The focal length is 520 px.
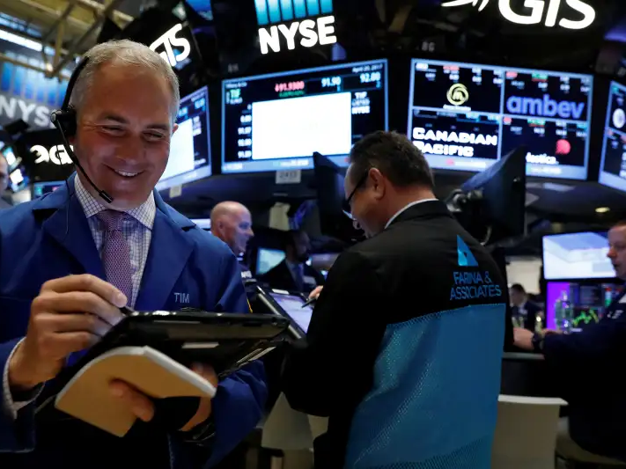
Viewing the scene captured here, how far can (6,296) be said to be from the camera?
36.5 inches

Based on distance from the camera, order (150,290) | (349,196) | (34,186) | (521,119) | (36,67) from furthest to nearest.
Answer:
(36,67), (34,186), (521,119), (349,196), (150,290)

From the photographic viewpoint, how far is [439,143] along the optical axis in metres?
3.53

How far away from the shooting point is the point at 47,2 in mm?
8455

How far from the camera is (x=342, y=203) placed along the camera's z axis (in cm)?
271

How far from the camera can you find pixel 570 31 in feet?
12.6

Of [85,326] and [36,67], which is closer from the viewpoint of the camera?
[85,326]

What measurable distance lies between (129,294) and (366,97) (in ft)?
9.29

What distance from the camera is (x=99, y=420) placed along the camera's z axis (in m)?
0.74

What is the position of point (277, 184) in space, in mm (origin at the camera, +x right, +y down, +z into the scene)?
(-271, -386, 3979)

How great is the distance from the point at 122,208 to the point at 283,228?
3.79 meters

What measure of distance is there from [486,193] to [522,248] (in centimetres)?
525

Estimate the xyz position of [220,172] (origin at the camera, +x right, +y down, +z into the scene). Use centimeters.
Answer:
(-73, -49, 407)

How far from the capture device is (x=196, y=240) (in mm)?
1195

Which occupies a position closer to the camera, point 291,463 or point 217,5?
point 291,463

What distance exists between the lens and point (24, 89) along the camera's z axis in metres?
9.69

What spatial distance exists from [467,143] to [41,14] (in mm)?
8042

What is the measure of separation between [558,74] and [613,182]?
90 centimetres

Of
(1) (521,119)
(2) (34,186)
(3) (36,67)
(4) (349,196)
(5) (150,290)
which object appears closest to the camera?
(5) (150,290)

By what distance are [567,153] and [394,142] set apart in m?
2.19

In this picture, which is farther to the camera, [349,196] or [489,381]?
[349,196]

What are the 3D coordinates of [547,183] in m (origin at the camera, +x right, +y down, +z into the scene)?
(1.67, -0.36, 3.74)

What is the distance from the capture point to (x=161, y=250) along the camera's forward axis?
1.10 meters
